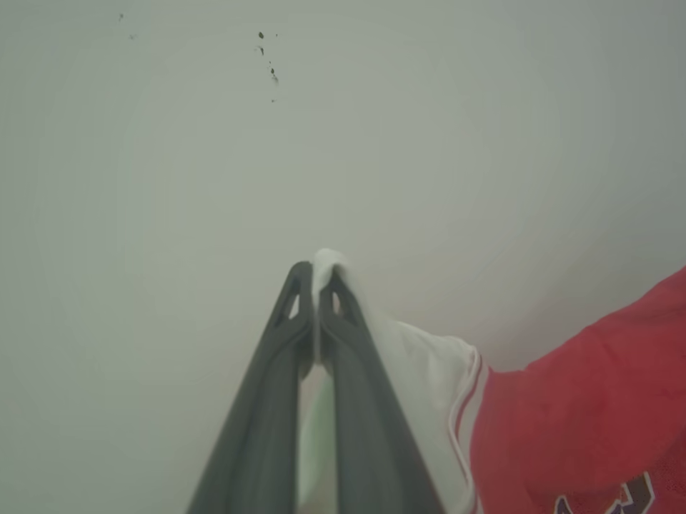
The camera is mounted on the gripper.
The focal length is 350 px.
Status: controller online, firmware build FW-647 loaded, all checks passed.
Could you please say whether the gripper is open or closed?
Closed, pinching some cloth
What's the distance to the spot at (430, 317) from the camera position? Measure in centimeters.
30.9
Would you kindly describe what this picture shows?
A dark two-fingered gripper is holding the white part of a piece of clothing against a plain, pale surface that has a few small dark specks.
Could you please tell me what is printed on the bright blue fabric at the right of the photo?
The fabric at the right is actually red rather than blue, with part of a dark, white-edged print near the bottom.
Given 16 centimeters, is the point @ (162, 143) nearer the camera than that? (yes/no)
no
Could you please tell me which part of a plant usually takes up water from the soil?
The roots
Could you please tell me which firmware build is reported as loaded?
The firmware build reported as loaded is FW-647.
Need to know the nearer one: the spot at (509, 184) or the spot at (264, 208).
spot at (264, 208)
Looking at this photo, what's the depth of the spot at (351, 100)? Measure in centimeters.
26.8
